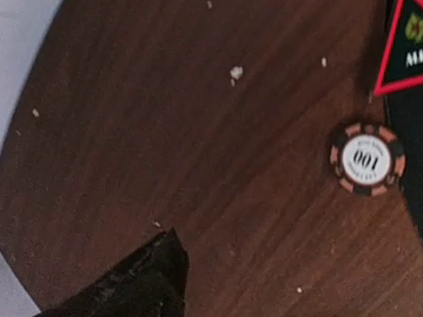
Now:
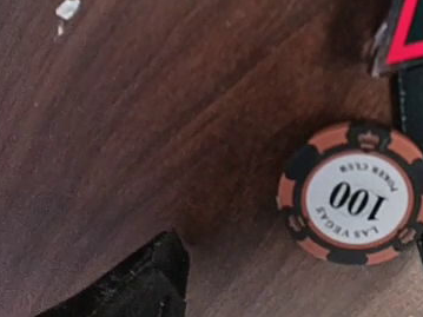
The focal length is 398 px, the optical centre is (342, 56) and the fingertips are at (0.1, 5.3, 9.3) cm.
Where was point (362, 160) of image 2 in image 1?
[367, 139]
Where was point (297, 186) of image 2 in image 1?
[339, 152]
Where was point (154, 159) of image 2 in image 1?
[275, 142]
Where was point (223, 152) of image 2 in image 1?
[307, 139]
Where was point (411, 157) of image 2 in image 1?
[390, 138]
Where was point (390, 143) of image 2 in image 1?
[379, 131]
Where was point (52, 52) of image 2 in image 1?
[227, 92]
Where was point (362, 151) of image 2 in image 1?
[367, 134]
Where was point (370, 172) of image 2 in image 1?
[371, 145]
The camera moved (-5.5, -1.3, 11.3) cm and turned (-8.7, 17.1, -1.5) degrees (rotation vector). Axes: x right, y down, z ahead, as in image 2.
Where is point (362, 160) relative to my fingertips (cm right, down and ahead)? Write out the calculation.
In image 1: (367, 139)
Lens distortion: small
Without the rotation = (367, 139) rotated by (8.7, -17.1, 1.5) degrees = (245, 77)
Shift in x = 245 - 362 = -117 px
Pixels from centre = 245 - 342 = -97 px
Depth = (focal length * move right - pixels from centre * move ahead) / shift = (398 * (-5.5) - (-97) * 11.3) / (-117) = (-2189 - (-1096.1)) / (-117) = -1092.9 / (-117) = 9.3 cm
Right of the camera = (x - centre x) * depth / focal length = (362 - 342) * 9.3 / 398 = 0.5 cm
Down from the camera = (y - centre y) * depth / focal length = (160 - 56) * 9.3 / 398 = 2.4 cm
Offset = (right, down, depth) - fingertips = (0.5, 2.4, 9.3) - (0.1, 5.3, 9.3) = (0.4, -2.9, 0.0) cm
Between the fingers? no
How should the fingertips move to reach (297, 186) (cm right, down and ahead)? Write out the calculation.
In image 1: (339, 152)
Lens distortion: small
Without the rotation = (339, 152) rotated by (8.7, -17.1, 1.5) degrees = (216, 91)
Shift in y = 91 - 186 = -95 px
Pixels from centre = 91 - 56 = 35 px
Depth = (focal length * move down - pixels from centre * move ahead) / shift = (398 * (-1.3) - 35 * 11.3) / (-95) = (-517.4 - 395.5) / (-95) = -912.9 / (-95) = 9.6 cm
Right of the camera ~ -1.1 cm
Down from the camera ~ 3.3 cm
Offset = (right, down, depth) - fingertips = (-1.1, 3.3, 9.6) - (0.1, 5.3, 9.3) = (-1.2, -2.0, 0.3) cm
Between the fingers? maybe
